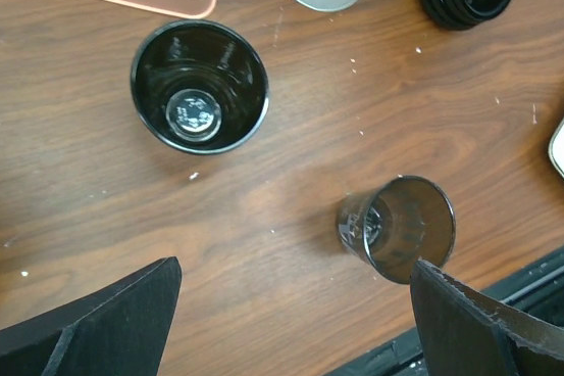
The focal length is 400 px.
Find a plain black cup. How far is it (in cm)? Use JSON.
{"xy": [199, 87], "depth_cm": 34.2}
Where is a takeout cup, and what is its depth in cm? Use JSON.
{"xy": [396, 230], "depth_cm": 40.3}
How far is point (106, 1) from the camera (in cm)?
32.9
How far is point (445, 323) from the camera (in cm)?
11.1
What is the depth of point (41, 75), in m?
0.313
